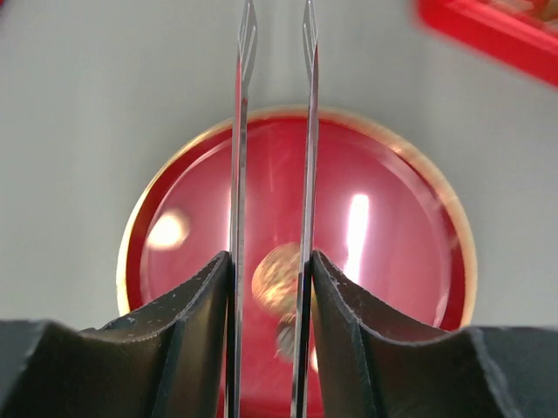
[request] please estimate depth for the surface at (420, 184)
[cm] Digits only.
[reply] 29.0
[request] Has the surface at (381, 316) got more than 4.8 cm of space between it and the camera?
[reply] yes
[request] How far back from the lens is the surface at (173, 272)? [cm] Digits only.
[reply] 31.7
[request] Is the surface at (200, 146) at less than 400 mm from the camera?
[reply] yes
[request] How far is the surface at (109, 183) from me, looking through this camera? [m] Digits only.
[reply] 0.311
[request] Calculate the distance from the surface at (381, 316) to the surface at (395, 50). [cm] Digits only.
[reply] 27.4
